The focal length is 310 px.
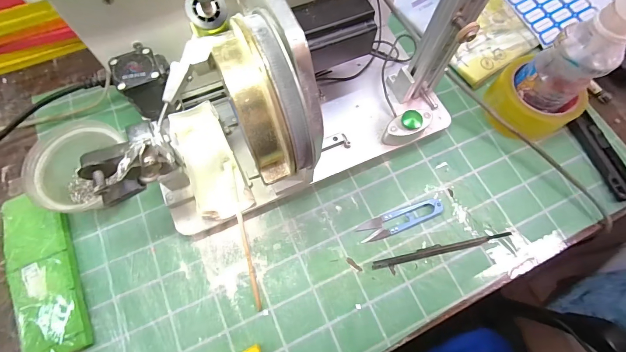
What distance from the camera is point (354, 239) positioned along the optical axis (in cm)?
35.0

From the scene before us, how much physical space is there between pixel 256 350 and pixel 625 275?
0.633 m

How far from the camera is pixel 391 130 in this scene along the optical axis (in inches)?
13.78

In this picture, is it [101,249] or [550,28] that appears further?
[550,28]

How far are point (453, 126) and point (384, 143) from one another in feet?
0.364

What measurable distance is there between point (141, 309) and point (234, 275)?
0.098 m

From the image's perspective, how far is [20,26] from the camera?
1.404ft

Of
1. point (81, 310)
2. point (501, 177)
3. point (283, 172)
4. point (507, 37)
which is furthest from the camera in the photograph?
point (507, 37)

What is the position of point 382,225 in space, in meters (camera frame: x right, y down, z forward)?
(0.080, 0.058, 0.355)

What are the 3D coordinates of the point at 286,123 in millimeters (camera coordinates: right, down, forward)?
(-16, -33, 190)

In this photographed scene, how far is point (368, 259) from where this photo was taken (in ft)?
1.124

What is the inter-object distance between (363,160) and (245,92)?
0.211 m

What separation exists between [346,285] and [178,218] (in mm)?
195

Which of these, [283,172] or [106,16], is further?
[106,16]

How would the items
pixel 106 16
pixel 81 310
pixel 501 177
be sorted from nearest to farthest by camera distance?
pixel 106 16, pixel 81 310, pixel 501 177

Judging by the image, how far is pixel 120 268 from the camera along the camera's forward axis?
1.084 ft

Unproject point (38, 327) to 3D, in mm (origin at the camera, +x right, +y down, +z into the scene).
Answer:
(-269, 149, 300)

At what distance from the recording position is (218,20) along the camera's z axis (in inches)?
8.40

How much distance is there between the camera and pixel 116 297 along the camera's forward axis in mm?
318

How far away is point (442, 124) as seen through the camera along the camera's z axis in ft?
1.257

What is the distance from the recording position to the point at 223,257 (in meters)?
0.338

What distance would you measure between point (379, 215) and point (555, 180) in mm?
225

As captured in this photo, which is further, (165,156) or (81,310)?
(81,310)
